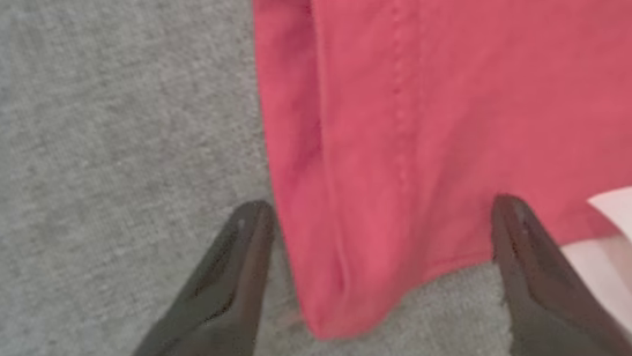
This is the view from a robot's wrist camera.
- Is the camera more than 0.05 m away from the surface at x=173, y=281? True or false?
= True.
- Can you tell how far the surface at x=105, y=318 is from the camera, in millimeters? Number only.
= 99
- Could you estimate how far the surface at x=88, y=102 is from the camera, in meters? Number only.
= 0.095
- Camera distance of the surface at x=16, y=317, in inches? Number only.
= 3.8
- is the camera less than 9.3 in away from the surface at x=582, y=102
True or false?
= True.
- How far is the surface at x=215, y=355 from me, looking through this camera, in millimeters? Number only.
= 78
